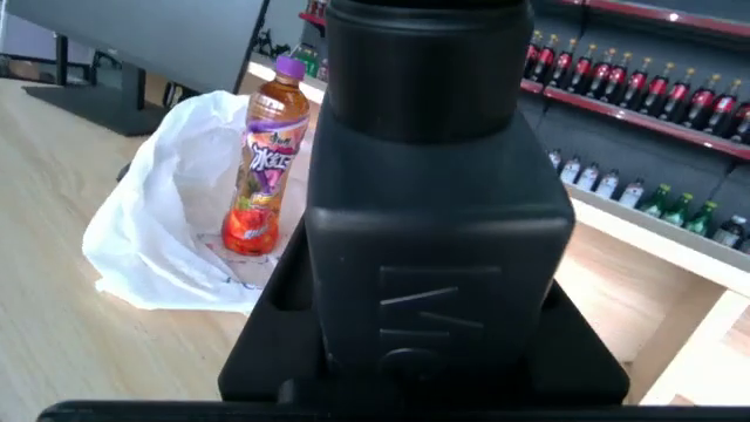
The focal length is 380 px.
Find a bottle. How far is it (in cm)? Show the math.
Pixel: (279, 106)
Edge pixels: (248, 254), (290, 58)
Span in pixels = √((290 − 248)² + (254 − 58)²) = 200 px
Actual span ≈ 21.5 cm
Distance = focal length × actual span / span in pixels = 380 × 21.5 / 200 = 40.9 cm
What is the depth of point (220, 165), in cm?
45.8
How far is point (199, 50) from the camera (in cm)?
65.1
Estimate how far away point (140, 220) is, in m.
0.35
